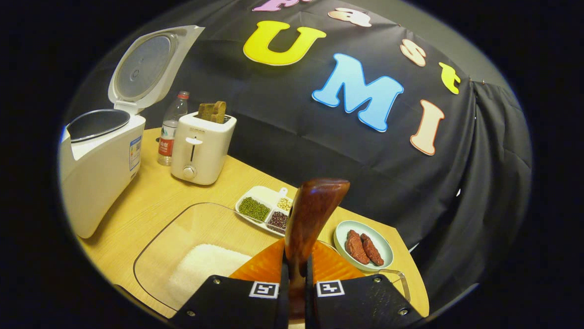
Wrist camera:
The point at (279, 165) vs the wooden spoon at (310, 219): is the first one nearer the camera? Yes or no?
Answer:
No
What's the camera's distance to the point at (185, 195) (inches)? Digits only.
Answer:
10.9
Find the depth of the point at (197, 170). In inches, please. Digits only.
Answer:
11.8
